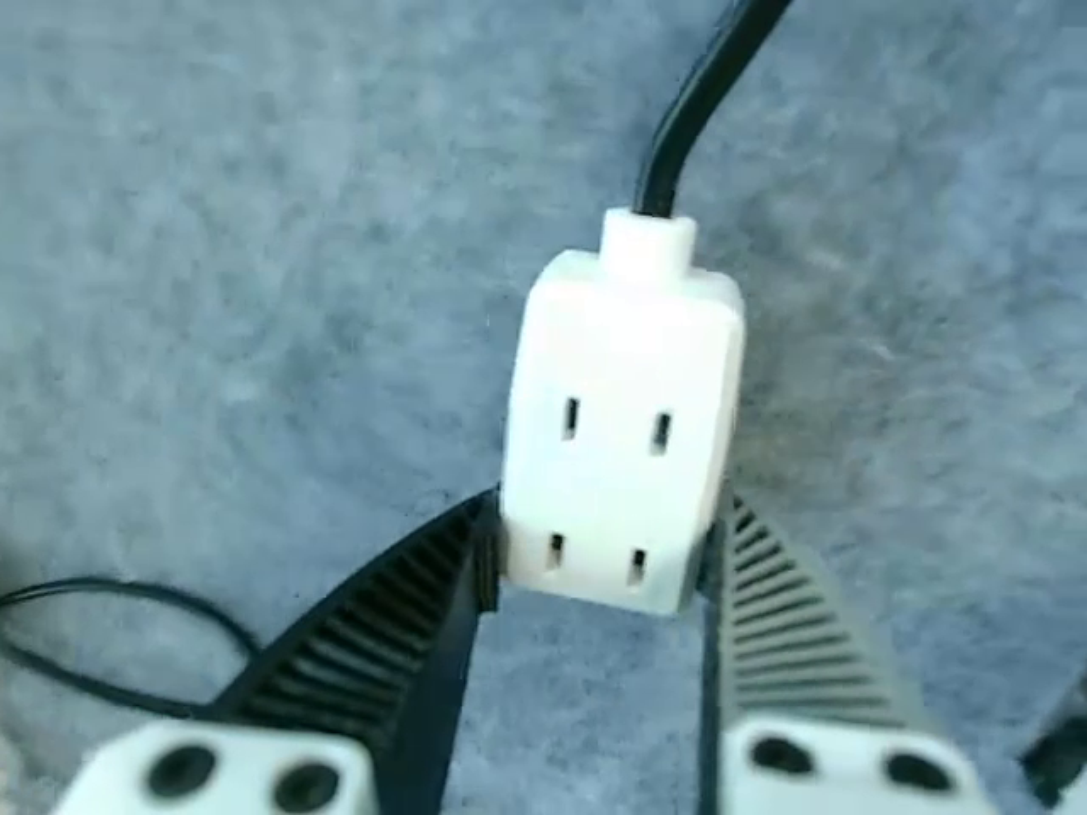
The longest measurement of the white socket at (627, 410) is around 6 cm.
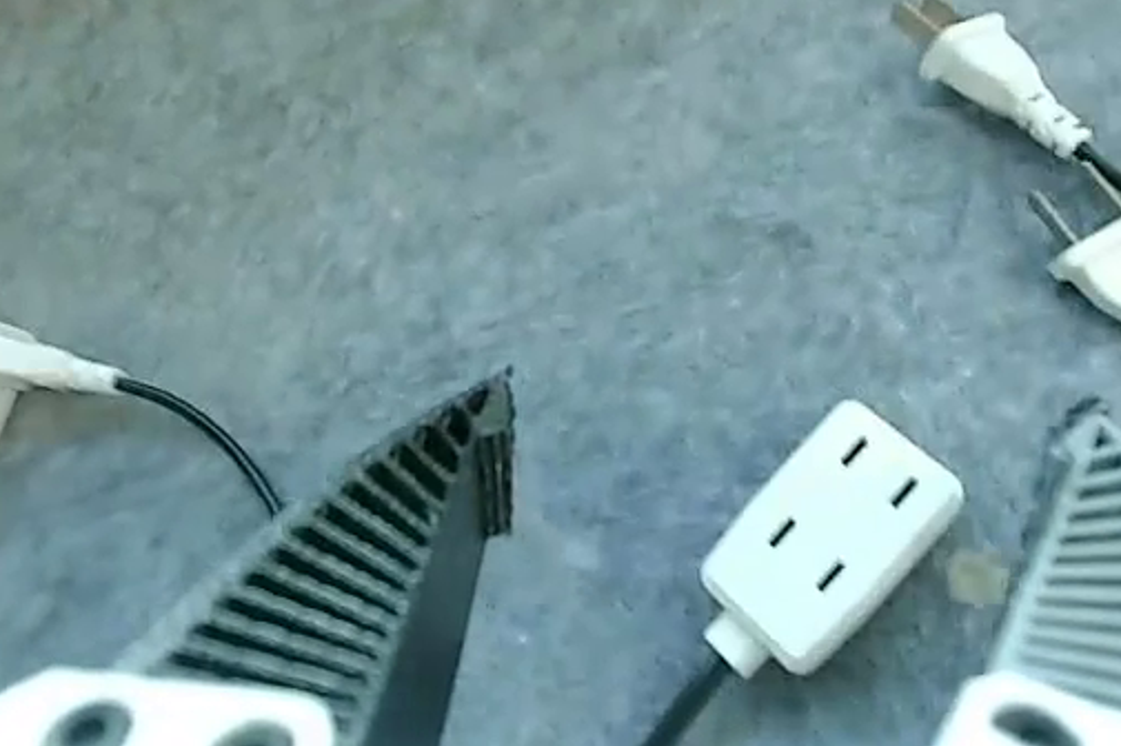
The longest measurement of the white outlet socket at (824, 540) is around 6 cm.
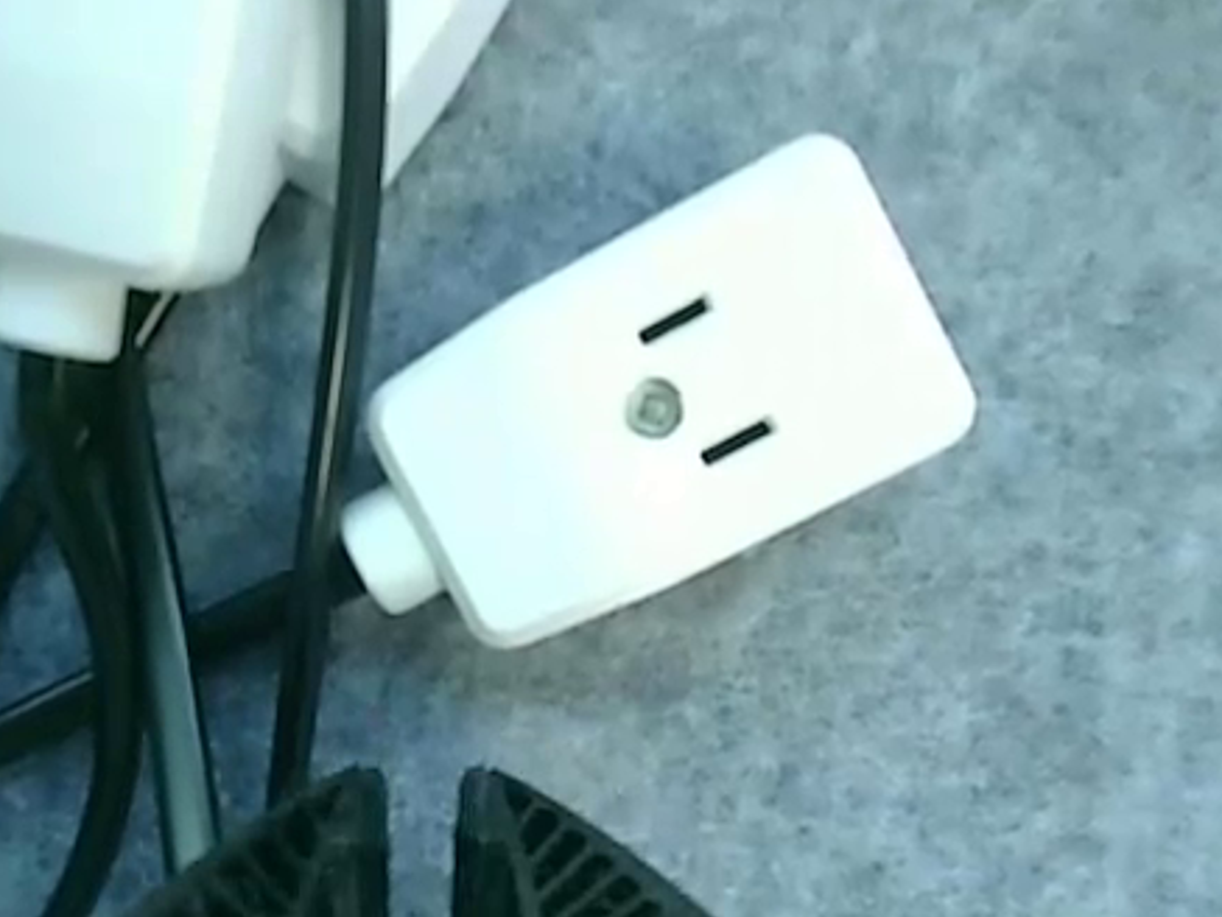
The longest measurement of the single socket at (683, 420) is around 6 cm.
